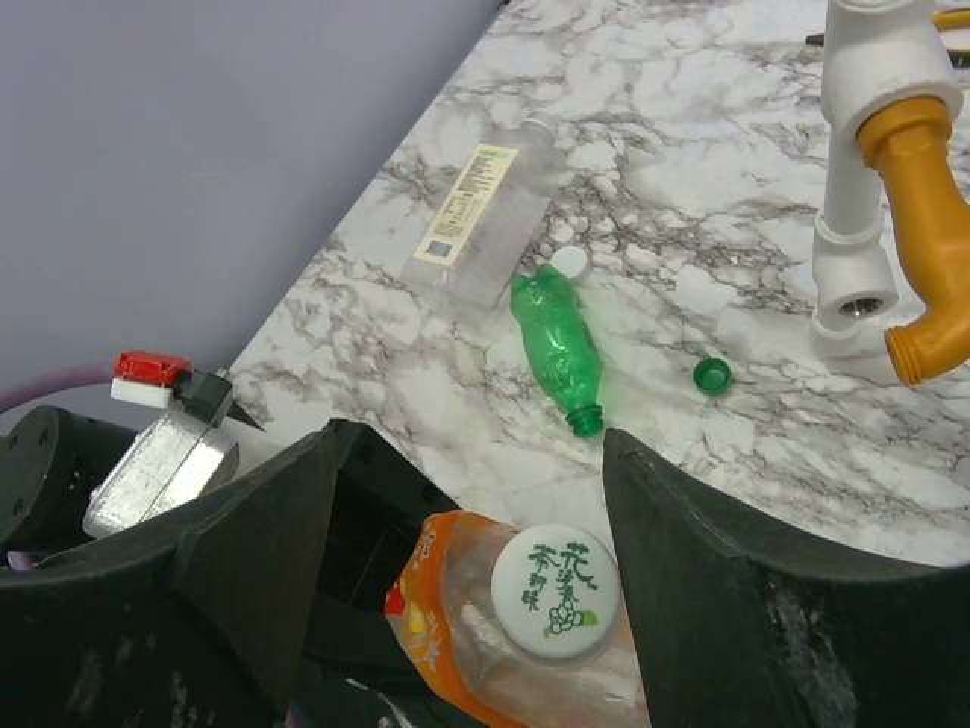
First claim: the wide orange bottle seen at [510, 621] is closer to the camera than the slim green bottle seen at [561, 349]. Second claim: the slim green bottle seen at [561, 349] is closer to the camera than the wide orange bottle seen at [510, 621]. Which should be accepted, the first claim or the second claim? the first claim
If both were the same real size, which would look smaller in the photo: the orange tap or the small white cap seen at [556, 592]? the orange tap
If your eyes travel down the frame, which of the slim green bottle seen at [561, 349] or the small white cap seen at [556, 592] is the final one they meet? the small white cap
If this image had been mistakenly mirrored left-to-right, on which side of the small white cap seen at [556, 592] would the orange tap appear, left or right? left
Suppose a sound pulse were emitted from the camera. Which would it hit later, the wide orange bottle seen at [510, 621] or the slim green bottle seen at [561, 349]? the slim green bottle
If this photo were printed on thin paper and viewed from the back against a light, which side would the orange tap be on, left or right? left
